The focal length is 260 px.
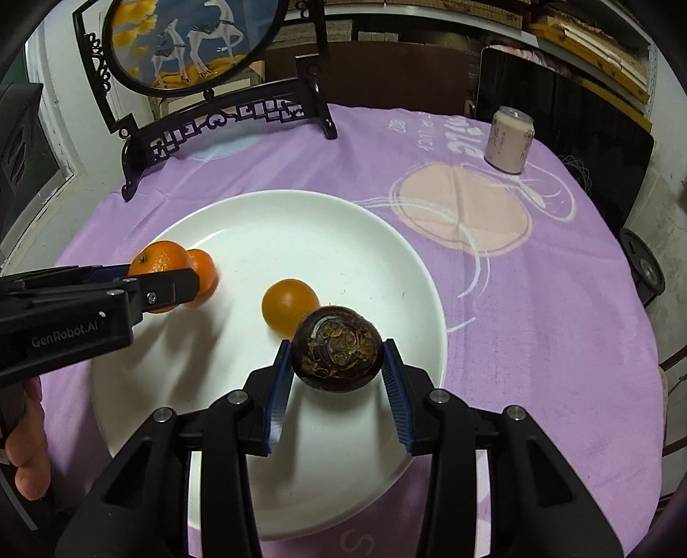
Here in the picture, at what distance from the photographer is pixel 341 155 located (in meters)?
0.330

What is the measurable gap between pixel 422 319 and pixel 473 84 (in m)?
1.040

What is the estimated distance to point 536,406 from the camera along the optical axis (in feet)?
0.416

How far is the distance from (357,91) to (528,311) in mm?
1029

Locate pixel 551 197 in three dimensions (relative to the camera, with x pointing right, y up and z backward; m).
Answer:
(0.284, 0.112, -0.258)

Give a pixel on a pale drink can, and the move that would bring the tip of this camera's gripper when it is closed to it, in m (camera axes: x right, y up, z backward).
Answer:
(510,139), offset (0.226, 0.224, -0.132)

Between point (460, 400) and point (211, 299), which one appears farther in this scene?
point (211, 299)

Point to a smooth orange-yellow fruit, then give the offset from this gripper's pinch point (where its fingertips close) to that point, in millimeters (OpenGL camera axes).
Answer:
(289, 304), offset (-30, 22, -20)

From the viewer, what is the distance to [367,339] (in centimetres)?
11.0

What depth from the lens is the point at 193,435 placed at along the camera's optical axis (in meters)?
0.060

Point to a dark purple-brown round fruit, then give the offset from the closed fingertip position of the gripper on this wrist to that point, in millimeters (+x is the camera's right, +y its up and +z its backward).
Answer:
(336, 348), offset (-2, 9, 24)

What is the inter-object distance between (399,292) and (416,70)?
99.8 cm

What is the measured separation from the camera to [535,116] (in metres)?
0.645

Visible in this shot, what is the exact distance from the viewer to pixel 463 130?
0.386 metres

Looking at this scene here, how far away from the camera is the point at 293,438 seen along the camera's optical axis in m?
0.131

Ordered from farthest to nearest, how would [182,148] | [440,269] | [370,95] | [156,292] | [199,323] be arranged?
[370,95] > [182,148] > [440,269] > [199,323] > [156,292]

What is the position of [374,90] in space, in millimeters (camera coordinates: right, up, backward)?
(134, 738, -830)

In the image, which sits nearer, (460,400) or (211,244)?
(460,400)

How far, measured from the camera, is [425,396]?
2.99 inches

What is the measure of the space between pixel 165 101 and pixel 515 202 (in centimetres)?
150.9
